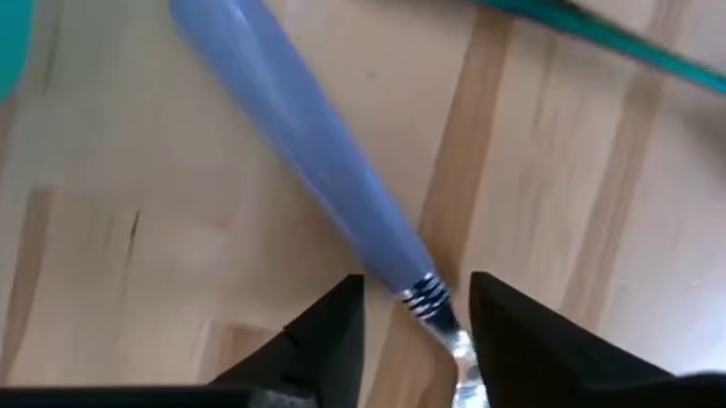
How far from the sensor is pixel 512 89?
10.8cm

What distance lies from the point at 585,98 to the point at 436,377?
81mm

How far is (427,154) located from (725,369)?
0.355 ft

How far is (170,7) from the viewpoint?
9.9 centimetres

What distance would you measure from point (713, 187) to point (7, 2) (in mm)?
177

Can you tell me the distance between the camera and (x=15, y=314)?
105 mm

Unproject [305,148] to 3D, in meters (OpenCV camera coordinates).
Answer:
(-0.013, -0.012, 0.101)

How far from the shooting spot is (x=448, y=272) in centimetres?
11.1

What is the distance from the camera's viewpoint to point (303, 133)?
0.101 metres

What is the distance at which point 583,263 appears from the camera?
115 mm

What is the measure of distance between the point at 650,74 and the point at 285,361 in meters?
0.112

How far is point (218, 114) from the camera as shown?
0.342 ft

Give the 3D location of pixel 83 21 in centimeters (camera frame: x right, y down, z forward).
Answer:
(-6.2, -4.1, 10.0)

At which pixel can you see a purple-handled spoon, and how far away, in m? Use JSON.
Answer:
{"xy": [301, 162], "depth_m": 0.102}

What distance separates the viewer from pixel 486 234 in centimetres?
11.1
